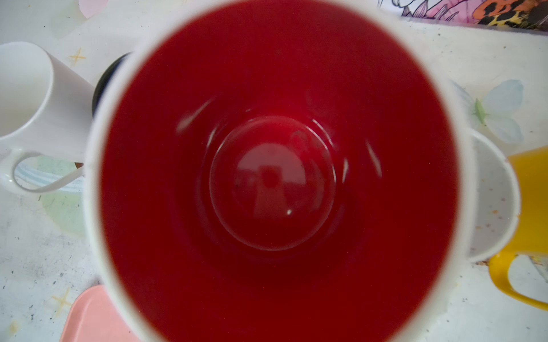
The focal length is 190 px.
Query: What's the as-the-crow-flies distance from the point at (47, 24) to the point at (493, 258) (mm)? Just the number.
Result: 659
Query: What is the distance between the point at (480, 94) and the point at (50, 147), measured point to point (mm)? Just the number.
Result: 461
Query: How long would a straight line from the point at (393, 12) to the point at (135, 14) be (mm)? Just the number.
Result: 394
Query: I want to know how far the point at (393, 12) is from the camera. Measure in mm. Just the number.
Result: 284
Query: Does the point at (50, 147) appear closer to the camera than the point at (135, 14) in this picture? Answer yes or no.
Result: yes
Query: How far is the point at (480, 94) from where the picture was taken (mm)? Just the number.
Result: 239
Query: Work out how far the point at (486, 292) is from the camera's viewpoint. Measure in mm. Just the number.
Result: 201
